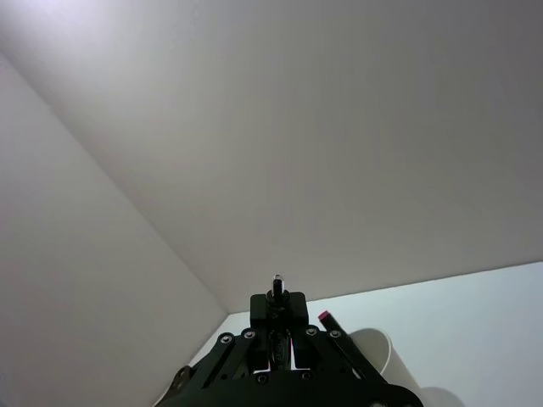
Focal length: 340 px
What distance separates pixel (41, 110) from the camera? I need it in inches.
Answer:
33.3 inches
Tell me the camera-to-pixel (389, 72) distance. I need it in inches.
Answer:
15.7 inches
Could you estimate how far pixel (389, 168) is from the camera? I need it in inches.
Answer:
18.5 inches
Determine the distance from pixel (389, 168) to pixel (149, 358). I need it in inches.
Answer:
29.1 inches
